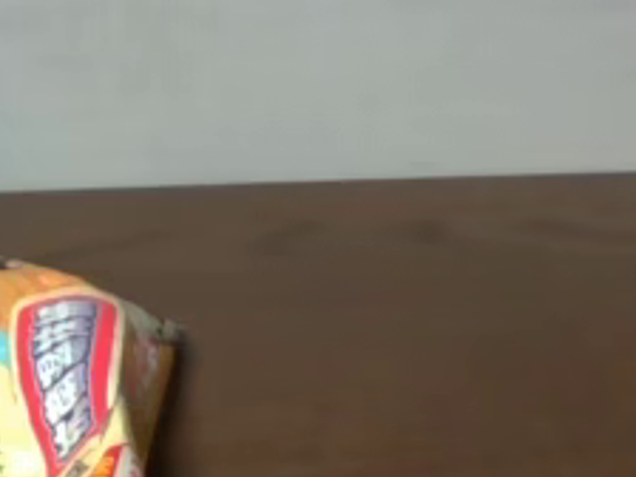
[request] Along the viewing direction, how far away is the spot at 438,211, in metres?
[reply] Roughly 0.575 metres
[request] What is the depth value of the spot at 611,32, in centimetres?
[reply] Roughly 59.3 centimetres
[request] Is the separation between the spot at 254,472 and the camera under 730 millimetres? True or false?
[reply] True
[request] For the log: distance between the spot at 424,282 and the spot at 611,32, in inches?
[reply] Roughly 8.5 inches
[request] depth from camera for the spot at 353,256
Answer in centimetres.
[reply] Roughly 52.2 centimetres
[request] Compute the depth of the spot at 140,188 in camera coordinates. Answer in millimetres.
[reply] Roughly 613 millimetres
